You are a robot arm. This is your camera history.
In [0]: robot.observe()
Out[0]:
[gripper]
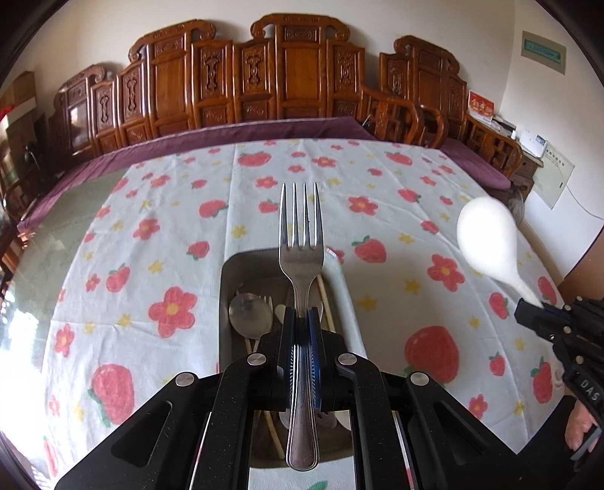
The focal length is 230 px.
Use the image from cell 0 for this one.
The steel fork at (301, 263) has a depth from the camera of 145mm.
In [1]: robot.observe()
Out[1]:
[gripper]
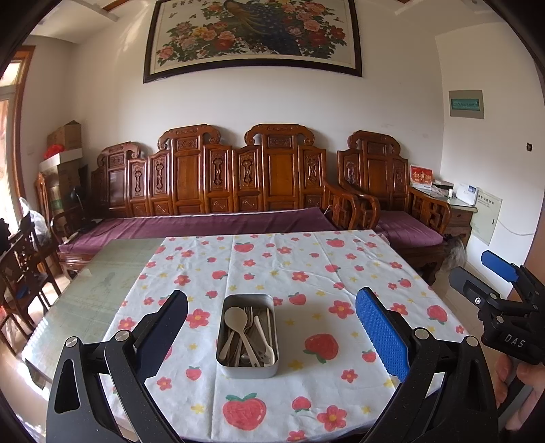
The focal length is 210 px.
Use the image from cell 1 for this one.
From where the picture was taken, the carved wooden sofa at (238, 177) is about 1499mm away.
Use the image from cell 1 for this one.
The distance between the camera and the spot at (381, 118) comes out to 1429mm.
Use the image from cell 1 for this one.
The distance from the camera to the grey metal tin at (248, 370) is 325mm.
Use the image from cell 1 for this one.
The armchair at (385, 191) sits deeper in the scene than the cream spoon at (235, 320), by 1104mm.
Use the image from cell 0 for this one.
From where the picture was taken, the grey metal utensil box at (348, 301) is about 210mm away.
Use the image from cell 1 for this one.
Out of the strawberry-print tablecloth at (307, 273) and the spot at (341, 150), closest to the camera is the strawberry-print tablecloth at (307, 273).
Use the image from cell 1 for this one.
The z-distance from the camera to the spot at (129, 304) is 504mm.
